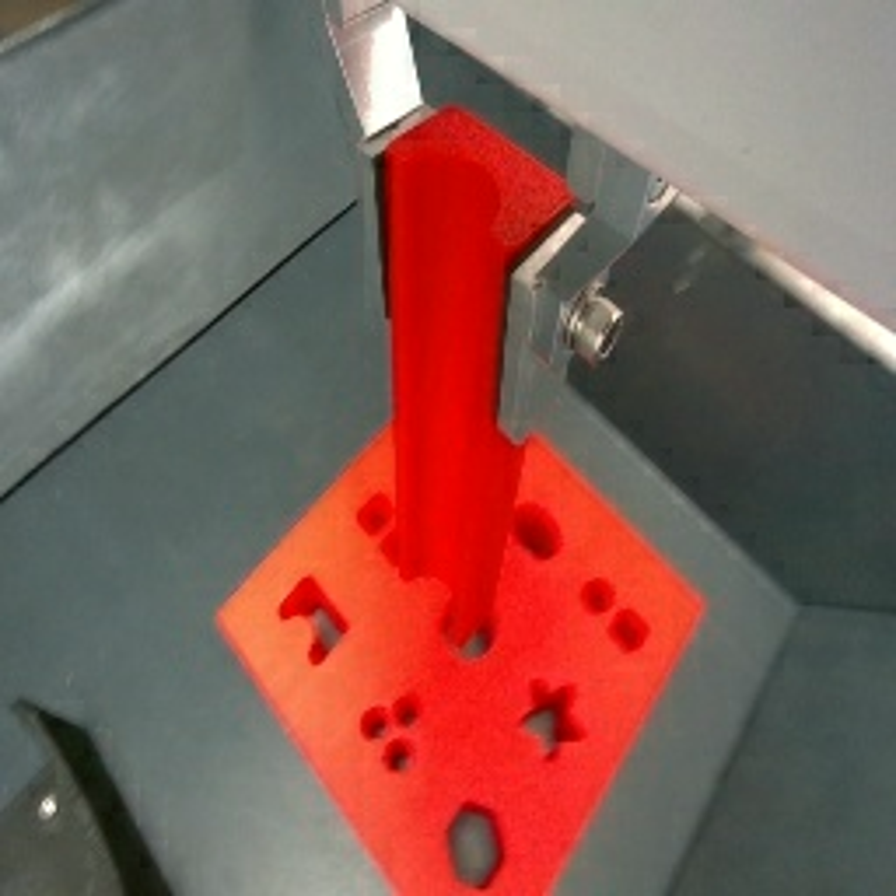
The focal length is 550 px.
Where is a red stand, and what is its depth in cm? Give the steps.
Position in the image: (579, 621)
Edges: (347, 471), (699, 599)
Apparent size = √((699 − 347)² + (599 − 471)²) = 375 px
True size ≈ 25.0 cm
Distance from the camera = focal length × true size / apparent size = 550 × 25.0 / 375 = 36.7 cm
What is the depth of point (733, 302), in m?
0.37
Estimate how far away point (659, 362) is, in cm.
42.4
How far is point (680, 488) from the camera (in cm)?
45.1
